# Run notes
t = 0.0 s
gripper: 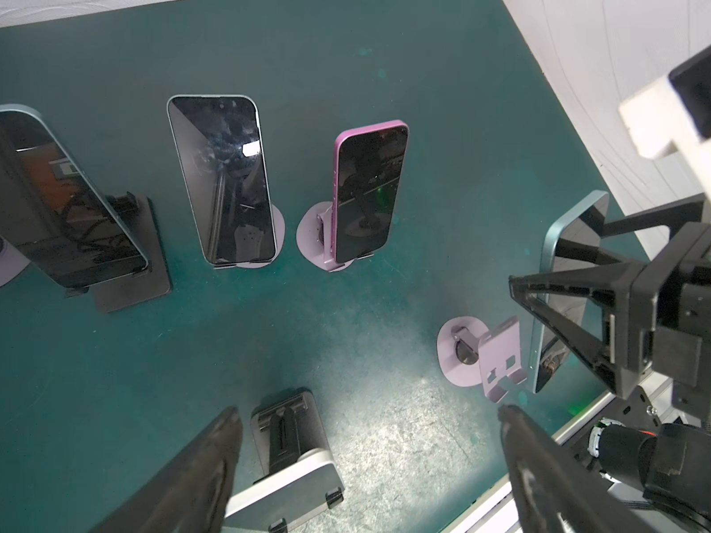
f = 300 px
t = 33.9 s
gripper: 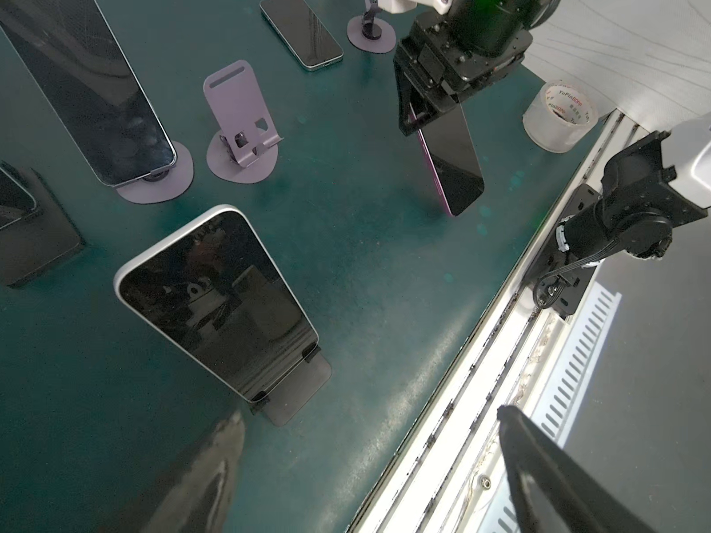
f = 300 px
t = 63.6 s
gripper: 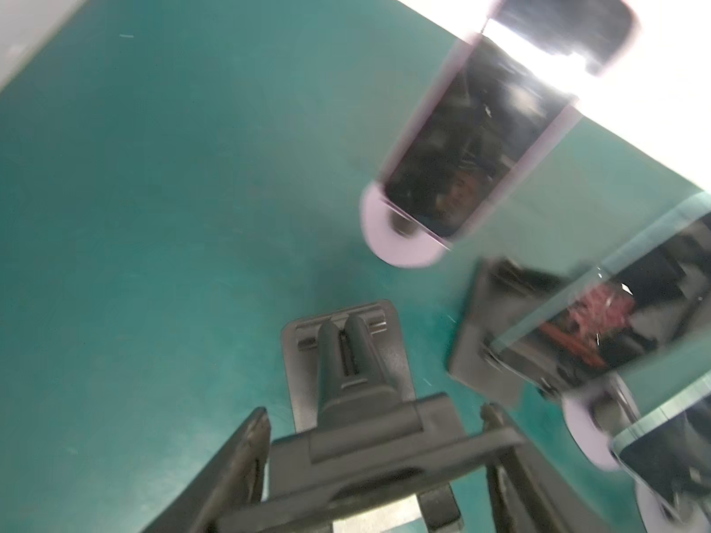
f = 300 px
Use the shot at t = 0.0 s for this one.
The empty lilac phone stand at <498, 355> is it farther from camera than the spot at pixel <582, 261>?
yep
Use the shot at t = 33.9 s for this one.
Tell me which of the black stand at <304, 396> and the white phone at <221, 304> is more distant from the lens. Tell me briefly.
Looks like the black stand.
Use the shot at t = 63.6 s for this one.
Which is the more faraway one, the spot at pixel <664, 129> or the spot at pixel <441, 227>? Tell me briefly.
the spot at pixel <664, 129>
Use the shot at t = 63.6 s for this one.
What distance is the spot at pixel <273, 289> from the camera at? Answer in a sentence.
It's roughly 9.5 in from the lens.
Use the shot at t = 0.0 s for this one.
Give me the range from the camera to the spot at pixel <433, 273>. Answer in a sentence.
I'd say 16.0 in.
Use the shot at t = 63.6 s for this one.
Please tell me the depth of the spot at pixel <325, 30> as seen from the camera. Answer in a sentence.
Its depth is about 12.1 in.
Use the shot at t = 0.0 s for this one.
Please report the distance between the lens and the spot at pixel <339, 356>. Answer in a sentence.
The depth is 14.4 in.
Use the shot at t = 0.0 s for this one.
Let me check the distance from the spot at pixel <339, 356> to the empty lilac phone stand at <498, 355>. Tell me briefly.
Roughly 7.1 in in a straight line.
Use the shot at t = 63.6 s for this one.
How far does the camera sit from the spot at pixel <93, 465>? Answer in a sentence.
That's 7.8 in.
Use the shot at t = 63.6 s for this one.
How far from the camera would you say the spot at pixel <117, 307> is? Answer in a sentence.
The camera is 8.6 in from the spot at pixel <117, 307>.
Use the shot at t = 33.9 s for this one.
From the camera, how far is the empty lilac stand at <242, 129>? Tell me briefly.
Around 12.7 in.
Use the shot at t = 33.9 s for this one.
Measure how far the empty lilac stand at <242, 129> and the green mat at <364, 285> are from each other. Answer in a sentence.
My estimate is 8.1 in.
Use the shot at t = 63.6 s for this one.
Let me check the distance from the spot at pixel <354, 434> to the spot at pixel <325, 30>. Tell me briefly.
Just about 14.1 in.
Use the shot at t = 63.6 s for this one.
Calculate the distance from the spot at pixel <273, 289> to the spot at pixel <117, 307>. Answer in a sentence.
It comes to 4.1 in.
